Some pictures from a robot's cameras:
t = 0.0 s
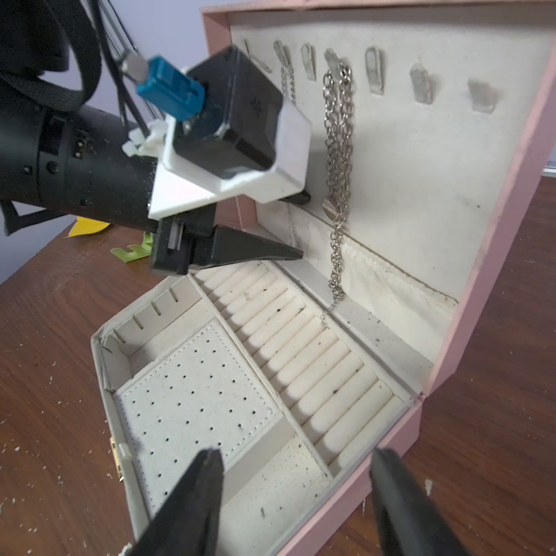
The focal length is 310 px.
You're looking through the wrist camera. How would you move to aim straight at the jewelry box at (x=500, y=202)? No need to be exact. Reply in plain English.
In the plane perpendicular to the gripper's axis, the tool must move to align with the jewelry box at (x=500, y=202) by 3 in right and 2 in up.
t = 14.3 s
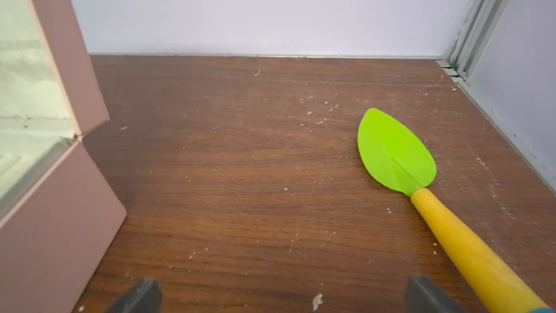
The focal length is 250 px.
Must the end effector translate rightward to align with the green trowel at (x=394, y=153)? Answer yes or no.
Yes.
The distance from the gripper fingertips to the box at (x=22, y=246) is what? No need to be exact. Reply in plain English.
The gap from the gripper tips to the box at (x=22, y=246) is around 6 in.
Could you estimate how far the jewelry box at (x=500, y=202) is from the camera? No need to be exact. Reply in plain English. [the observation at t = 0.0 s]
Seen from the camera, the jewelry box at (x=500, y=202) lies at a depth of 4 in.
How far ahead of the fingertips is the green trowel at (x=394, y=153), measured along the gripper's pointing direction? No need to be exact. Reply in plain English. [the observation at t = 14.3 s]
The approach-axis offset between the TCP and the green trowel at (x=394, y=153) is 7 in.
